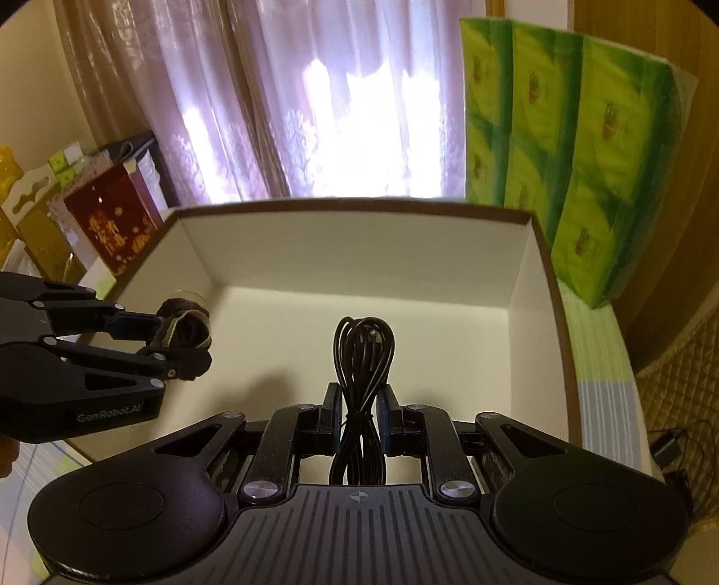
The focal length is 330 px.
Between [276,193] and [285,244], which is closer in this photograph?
[285,244]

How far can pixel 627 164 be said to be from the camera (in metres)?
0.188

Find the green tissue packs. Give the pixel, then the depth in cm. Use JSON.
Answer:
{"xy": [575, 171], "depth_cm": 24.8}

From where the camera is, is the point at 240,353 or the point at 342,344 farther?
the point at 240,353

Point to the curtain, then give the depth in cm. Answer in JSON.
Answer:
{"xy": [292, 99], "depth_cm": 109.0}

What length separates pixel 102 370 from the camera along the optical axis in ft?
0.373

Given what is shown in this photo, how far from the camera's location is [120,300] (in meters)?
0.247

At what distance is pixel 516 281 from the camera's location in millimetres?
283

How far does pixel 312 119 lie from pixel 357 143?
20.7 cm

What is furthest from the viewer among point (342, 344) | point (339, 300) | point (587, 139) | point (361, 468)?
point (339, 300)

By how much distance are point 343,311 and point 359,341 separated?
200mm

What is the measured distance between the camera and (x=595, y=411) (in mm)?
235

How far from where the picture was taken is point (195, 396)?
29.6 centimetres

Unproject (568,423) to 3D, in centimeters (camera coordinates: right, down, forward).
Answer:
(10.3, 5.4, 13.5)

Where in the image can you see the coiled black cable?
(362,374)

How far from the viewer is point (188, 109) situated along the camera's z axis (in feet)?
3.647

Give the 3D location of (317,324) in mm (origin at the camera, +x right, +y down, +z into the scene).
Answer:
(-41, 13, 336)

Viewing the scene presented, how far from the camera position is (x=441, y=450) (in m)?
0.071

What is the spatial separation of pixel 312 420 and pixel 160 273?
11.16 inches

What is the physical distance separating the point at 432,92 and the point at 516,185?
919 mm
